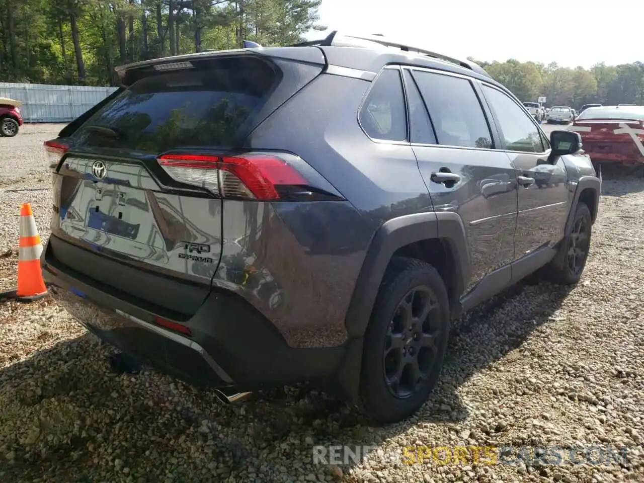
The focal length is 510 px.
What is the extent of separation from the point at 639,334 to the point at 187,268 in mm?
3372

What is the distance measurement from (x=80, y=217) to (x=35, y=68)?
48.7 meters

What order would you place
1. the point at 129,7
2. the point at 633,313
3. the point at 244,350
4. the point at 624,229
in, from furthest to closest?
the point at 129,7 > the point at 624,229 > the point at 633,313 > the point at 244,350

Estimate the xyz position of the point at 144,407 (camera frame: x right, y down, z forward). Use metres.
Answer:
(-0.94, 0.88, 2.71)

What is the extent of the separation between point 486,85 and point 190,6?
133ft

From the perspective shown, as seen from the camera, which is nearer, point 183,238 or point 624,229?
point 183,238

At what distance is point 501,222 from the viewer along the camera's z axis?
3.25m

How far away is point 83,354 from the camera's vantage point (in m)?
3.17

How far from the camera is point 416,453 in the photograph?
2.43 m

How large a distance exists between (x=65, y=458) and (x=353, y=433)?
135 cm

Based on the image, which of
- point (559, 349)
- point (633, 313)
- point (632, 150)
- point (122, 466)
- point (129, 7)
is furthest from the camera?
point (129, 7)

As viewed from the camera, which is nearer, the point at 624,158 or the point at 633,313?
the point at 633,313

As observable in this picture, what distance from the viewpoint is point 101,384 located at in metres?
2.91

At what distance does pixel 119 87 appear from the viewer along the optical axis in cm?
288

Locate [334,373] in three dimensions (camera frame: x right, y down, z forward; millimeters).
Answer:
(53, 570, 2221)

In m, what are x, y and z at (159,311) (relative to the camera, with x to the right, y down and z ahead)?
(-0.65, 0.28, 2.06)

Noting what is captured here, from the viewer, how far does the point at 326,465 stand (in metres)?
2.33

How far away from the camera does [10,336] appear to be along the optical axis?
342 centimetres

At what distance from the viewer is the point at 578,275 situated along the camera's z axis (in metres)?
4.84

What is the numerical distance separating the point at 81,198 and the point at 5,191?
7365 mm

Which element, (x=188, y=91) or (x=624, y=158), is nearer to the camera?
(x=188, y=91)

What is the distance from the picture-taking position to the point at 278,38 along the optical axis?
42281 millimetres

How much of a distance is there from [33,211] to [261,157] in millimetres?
6313
